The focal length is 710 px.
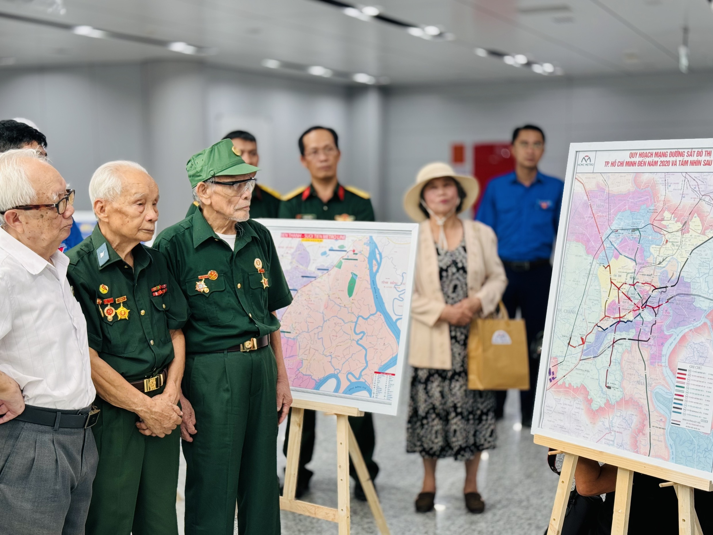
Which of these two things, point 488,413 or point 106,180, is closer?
point 106,180

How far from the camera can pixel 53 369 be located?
181 cm

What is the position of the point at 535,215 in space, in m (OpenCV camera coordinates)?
(1.20, -0.34, 4.74)

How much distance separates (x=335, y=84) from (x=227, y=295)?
1053 cm

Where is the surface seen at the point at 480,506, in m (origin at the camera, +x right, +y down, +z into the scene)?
(0.59, 1.14, 3.38)

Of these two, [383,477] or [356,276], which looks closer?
[356,276]

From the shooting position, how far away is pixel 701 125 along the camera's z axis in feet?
34.2

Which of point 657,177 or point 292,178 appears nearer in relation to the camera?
point 657,177

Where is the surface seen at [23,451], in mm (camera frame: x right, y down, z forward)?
(-838, 463, 1779)

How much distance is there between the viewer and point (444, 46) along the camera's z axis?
825 centimetres

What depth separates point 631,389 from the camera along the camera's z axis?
2.06 m

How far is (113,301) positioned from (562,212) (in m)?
1.40

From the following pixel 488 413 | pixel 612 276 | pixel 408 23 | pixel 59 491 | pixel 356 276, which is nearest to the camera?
pixel 59 491

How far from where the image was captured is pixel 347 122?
1287cm

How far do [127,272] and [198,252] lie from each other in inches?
10.9

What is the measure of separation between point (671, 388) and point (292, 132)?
32.7 ft

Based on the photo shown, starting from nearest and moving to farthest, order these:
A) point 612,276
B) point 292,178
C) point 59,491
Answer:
point 59,491, point 612,276, point 292,178

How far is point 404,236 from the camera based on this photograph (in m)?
2.80

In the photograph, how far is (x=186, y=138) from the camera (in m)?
9.13

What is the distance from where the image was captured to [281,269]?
256 cm

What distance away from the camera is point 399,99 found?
1285 cm

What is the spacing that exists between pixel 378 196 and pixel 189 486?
10880 mm

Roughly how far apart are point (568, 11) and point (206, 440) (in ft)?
17.5
